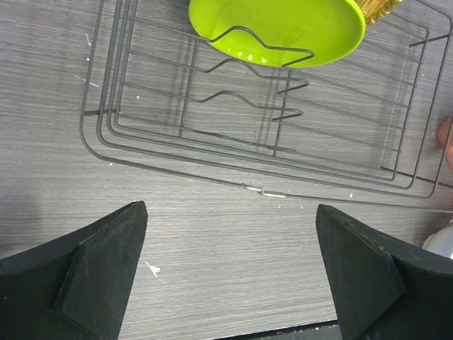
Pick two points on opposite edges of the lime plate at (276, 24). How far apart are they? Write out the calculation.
Actual size ≈ 15.1 cm
Edge pixels: (197, 34), (364, 34)
Size in pixels = 364 − 197 = 167 px
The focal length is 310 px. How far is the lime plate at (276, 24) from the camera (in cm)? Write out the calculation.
Depth = focal length × actual size ÷ size in pixels = 310 × 15.1 ÷ 167 = 28.0 cm
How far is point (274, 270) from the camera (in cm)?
40.2
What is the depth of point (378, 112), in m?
0.42
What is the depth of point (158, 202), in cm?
33.4
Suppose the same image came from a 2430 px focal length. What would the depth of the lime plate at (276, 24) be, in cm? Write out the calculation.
Depth = focal length × actual size ÷ size in pixels = 2430 × 15.1 ÷ 167 = 219.7 cm
